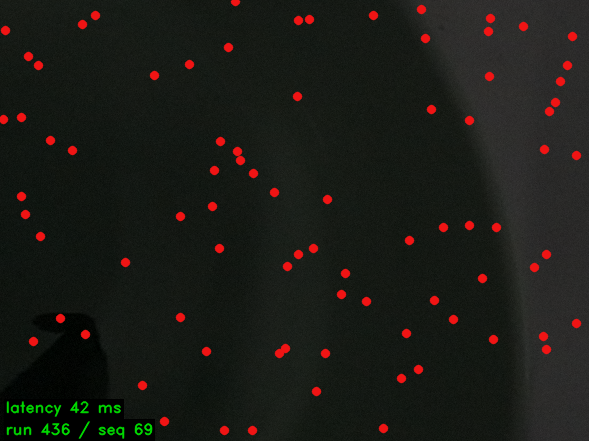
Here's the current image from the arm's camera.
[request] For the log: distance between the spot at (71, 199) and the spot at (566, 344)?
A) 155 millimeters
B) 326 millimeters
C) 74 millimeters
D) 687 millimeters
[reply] C) 74 millimeters
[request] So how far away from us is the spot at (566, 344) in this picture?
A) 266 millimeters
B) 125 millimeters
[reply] B) 125 millimeters
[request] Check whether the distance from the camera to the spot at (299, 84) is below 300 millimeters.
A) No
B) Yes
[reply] B) Yes
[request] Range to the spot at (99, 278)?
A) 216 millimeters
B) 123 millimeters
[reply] B) 123 millimeters
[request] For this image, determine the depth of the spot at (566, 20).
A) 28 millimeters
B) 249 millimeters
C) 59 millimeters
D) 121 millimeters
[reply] D) 121 millimeters
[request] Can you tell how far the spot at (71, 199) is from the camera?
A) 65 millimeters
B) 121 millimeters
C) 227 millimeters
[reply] B) 121 millimeters
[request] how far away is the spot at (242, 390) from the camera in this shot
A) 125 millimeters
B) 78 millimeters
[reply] A) 125 millimeters
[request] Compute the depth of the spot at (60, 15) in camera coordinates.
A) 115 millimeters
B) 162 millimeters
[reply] A) 115 millimeters
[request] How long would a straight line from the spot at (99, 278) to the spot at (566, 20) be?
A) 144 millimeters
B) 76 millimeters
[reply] B) 76 millimeters
